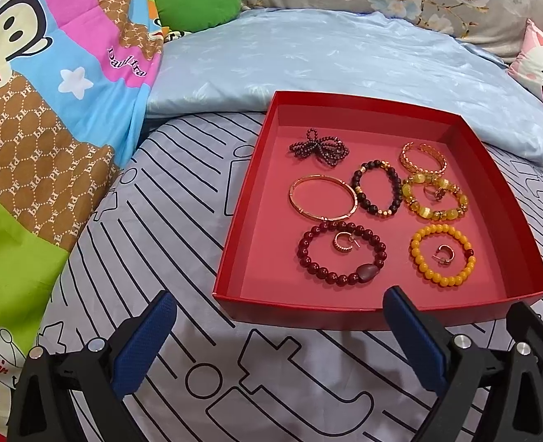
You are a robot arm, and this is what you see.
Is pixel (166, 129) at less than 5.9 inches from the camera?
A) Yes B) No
B

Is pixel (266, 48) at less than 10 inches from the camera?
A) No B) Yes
A

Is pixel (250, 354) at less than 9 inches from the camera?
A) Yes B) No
A

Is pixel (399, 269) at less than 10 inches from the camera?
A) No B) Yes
B

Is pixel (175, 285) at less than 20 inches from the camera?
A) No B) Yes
B

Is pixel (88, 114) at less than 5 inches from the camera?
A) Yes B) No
B

